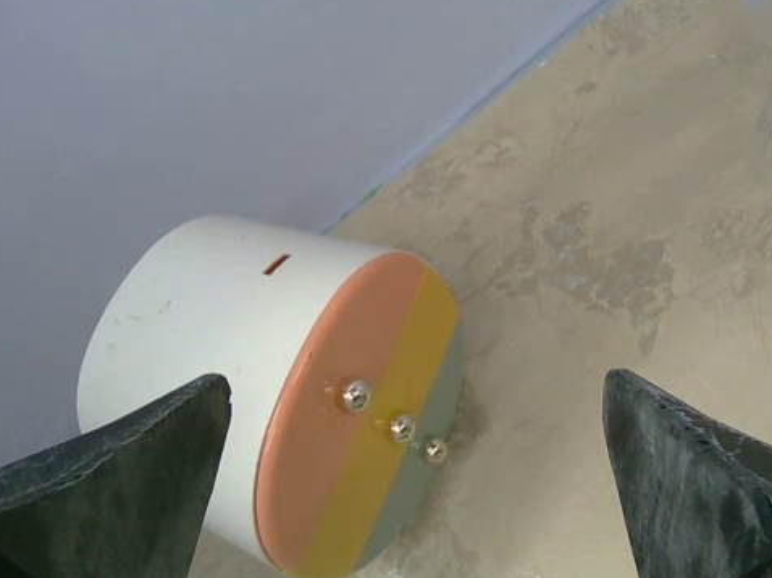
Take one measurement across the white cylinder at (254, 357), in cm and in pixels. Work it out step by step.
Real span ≈ 28.3 cm
Edge pixels: (124, 280), (437, 467)
Span in the image = √((437 − 124)² + (467 − 280)²) = 365 px
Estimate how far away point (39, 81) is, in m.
0.469
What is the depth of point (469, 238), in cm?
65.9
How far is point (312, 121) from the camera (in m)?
0.634
